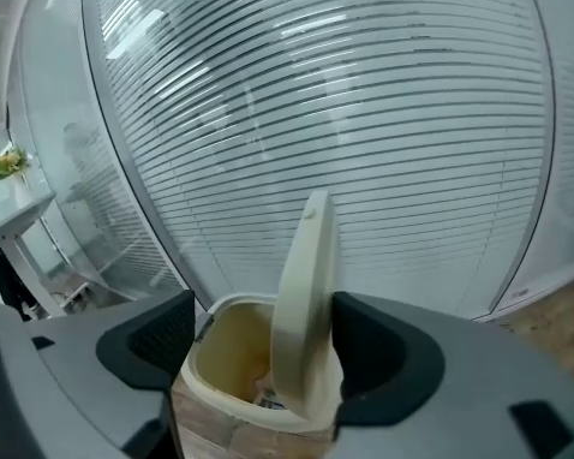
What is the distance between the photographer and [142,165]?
15.11 inches

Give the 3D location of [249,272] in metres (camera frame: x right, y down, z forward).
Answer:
(-0.110, 0.127, 0.529)

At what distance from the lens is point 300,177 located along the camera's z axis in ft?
1.05

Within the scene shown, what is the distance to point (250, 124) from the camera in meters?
0.28

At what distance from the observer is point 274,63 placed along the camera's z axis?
0.21 metres

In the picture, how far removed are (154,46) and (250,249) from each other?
524 millimetres

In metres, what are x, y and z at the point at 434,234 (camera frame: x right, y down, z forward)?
(0.300, 0.021, 0.324)

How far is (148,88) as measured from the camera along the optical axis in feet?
0.83

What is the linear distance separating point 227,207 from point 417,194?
38.9 centimetres

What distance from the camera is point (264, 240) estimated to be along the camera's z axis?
0.44 meters

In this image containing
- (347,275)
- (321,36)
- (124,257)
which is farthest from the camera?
(124,257)

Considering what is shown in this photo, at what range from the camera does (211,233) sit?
0.47 meters

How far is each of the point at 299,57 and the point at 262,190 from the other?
0.807ft

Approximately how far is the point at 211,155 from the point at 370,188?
0.31 meters

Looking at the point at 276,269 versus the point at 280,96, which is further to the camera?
the point at 276,269

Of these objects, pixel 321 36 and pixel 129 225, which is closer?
pixel 321 36

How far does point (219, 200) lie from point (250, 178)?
10.4 cm

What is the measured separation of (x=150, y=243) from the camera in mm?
550

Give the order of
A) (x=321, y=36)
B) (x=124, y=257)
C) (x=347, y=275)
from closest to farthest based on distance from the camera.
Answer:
1. (x=321, y=36)
2. (x=347, y=275)
3. (x=124, y=257)

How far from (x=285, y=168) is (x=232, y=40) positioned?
24.5 centimetres

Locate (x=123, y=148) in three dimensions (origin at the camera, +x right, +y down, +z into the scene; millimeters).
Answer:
(-449, -207, 349)

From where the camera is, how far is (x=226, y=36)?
0.18 meters

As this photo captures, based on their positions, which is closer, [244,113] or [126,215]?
[244,113]
